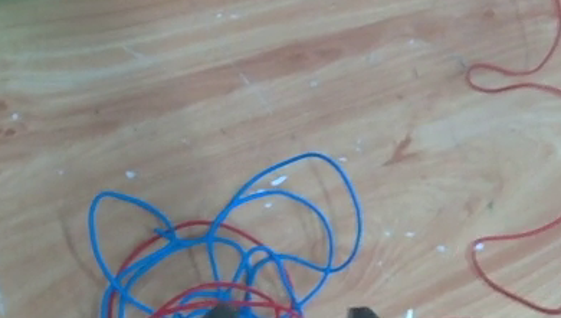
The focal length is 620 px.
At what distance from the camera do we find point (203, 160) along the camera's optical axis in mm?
288

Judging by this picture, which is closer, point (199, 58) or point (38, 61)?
point (38, 61)

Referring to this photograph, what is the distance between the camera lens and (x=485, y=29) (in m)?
0.377

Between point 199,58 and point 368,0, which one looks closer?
point 199,58

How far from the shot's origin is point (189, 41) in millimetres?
297

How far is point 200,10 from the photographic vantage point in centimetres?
30.2

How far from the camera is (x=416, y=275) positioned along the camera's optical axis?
32.3 centimetres

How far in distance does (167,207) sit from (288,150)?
0.220ft

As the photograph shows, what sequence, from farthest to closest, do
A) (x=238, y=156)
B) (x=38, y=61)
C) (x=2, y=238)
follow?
1. (x=238, y=156)
2. (x=38, y=61)
3. (x=2, y=238)

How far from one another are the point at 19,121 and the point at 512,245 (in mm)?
268

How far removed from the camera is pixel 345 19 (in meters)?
0.336

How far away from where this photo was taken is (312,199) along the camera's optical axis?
1.005 feet

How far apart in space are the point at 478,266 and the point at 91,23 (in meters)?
0.234

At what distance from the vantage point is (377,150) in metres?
0.328

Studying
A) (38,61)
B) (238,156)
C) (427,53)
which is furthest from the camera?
(427,53)

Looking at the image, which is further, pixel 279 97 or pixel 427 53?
pixel 427 53

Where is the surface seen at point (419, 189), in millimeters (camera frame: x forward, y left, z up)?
(335, -75, -17)

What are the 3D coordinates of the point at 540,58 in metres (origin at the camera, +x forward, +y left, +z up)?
(0.391, -0.162, 0.062)

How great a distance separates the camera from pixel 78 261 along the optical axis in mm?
256

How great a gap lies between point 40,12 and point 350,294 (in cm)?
18.9

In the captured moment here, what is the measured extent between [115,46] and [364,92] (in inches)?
5.01

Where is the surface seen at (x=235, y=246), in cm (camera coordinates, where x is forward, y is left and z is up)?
(28.4, 2.1, -4.1)

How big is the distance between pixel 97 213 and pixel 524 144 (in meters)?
0.251
